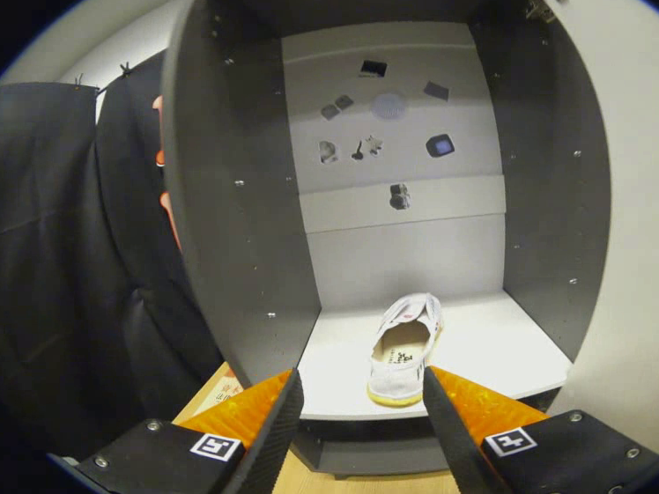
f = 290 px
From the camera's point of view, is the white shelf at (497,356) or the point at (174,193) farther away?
the white shelf at (497,356)
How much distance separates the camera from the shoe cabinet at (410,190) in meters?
about 0.426 metres
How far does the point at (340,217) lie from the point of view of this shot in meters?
about 0.453 metres
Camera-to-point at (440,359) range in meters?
about 0.296 metres
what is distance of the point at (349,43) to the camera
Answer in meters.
about 0.380 metres
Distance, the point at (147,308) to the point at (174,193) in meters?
about 0.865 metres
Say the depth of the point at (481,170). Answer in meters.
about 0.401 metres
